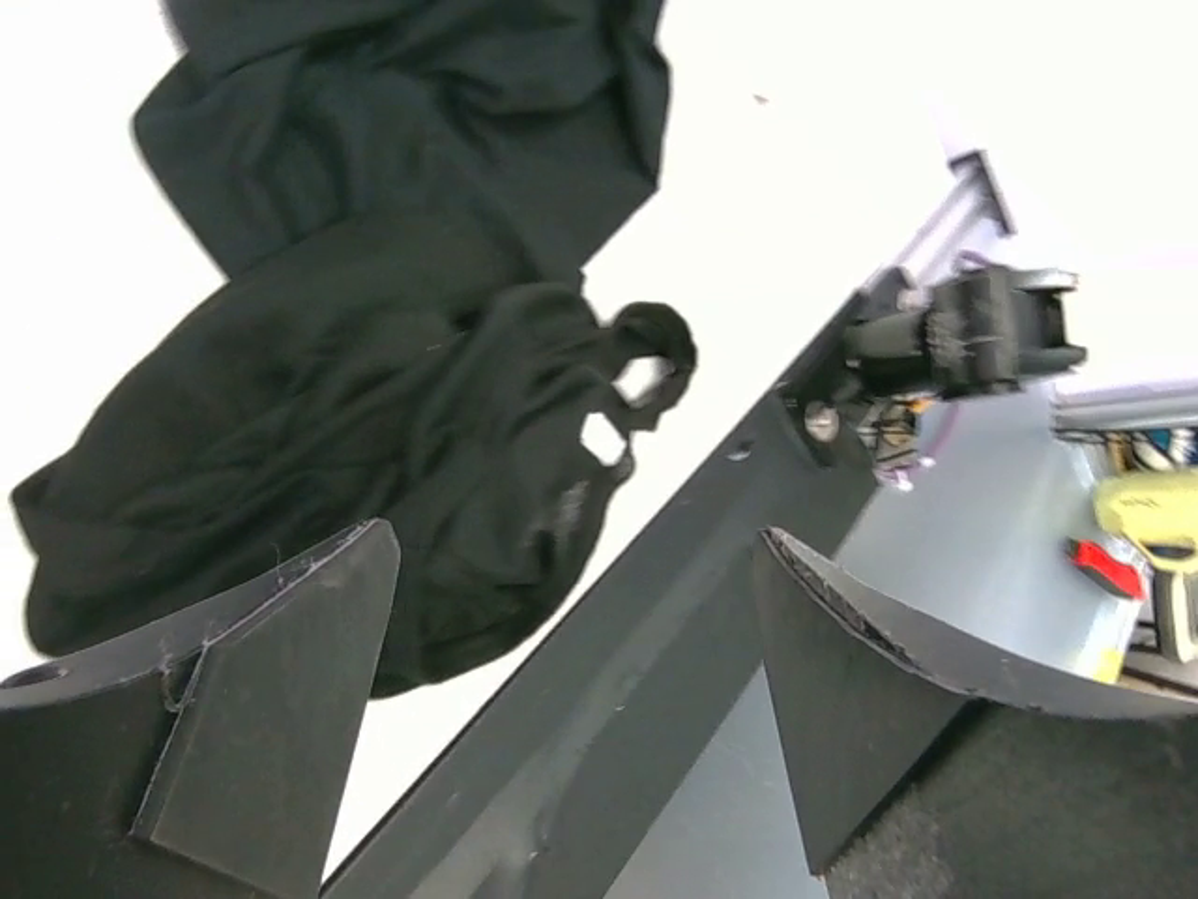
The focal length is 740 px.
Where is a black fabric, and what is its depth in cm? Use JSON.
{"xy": [306, 113], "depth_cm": 32.4}
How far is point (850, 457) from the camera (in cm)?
55.6
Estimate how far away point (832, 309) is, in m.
0.56
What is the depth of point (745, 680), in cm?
48.1
